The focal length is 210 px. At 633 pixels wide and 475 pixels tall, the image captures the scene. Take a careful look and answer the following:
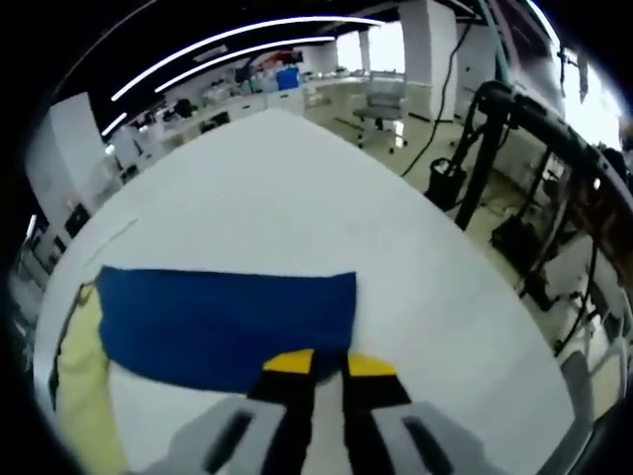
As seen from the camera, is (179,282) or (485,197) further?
(485,197)

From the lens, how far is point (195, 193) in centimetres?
29.7

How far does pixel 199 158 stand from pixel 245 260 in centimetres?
43.8

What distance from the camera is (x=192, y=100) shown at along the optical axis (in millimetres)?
3332

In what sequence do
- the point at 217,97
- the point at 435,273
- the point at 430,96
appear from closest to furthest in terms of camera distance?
1. the point at 435,273
2. the point at 430,96
3. the point at 217,97

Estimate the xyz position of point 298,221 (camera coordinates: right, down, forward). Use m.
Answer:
(-0.028, -0.034, 0.209)

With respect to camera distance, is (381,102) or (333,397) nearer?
(333,397)

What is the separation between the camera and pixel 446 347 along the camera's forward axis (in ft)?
0.373

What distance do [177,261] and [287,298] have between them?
15.9 centimetres

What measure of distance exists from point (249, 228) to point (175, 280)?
9.8cm

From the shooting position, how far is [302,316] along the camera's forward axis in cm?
13.2

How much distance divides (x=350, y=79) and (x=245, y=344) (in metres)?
2.789

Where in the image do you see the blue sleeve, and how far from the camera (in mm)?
(223, 322), 136 mm

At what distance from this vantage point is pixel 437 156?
6.032ft

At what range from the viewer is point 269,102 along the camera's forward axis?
1.664m

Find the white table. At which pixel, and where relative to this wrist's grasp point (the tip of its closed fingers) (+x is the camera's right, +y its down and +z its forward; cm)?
(297, 188), offset (-4.7, -13.8, 12.2)

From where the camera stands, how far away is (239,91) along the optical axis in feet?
12.336

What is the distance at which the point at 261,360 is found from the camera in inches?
4.47

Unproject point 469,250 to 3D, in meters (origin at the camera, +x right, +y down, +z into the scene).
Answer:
(0.132, -0.004, 0.160)
